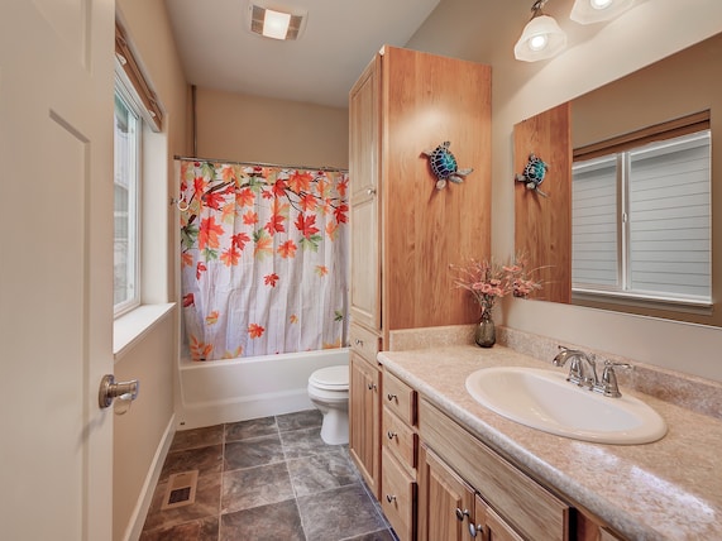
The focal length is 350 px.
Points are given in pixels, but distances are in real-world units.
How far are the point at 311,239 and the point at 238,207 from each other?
59cm

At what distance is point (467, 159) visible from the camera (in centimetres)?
164

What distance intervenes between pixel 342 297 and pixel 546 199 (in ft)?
5.87

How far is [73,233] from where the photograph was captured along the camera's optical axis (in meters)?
0.62

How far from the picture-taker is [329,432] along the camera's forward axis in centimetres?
227

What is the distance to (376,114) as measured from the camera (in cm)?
158

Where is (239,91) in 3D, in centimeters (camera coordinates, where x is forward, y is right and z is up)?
(307, -107, 158)

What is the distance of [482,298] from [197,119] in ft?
9.23

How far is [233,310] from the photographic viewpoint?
8.52ft

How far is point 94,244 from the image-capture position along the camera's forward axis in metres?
0.69

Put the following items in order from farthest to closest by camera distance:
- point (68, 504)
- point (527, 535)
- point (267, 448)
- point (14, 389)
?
point (267, 448) → point (527, 535) → point (68, 504) → point (14, 389)

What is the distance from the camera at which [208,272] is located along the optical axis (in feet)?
8.21

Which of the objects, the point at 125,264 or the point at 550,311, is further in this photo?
the point at 125,264

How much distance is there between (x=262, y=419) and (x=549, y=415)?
2068 millimetres

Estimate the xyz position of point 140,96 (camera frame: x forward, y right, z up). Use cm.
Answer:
(165, -104, 83)

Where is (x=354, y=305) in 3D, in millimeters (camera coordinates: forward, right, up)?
(1911, -35, -190)

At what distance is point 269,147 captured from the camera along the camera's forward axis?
10.5ft

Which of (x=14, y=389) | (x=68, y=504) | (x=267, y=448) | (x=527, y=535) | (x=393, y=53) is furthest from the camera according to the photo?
(x=267, y=448)

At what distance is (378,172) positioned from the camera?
1.56m

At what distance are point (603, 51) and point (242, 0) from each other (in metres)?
1.86

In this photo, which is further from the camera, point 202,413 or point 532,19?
point 202,413

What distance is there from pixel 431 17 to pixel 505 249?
60.3 inches

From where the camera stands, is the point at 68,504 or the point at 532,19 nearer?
the point at 68,504
